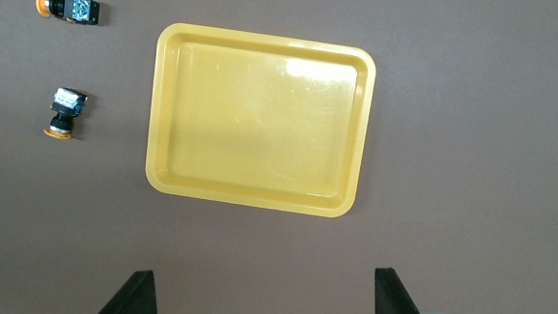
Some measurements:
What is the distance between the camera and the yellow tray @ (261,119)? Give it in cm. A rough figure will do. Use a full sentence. The camera sees the yellow tray @ (261,119) at a depth of 60 cm.
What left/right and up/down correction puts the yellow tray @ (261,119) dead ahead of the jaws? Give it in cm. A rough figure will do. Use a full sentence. Relative to where the gripper currently aims, the yellow tray @ (261,119) lies 3 cm left and 4 cm up.
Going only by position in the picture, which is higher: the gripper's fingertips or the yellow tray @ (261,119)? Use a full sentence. The yellow tray @ (261,119) is higher in the picture.
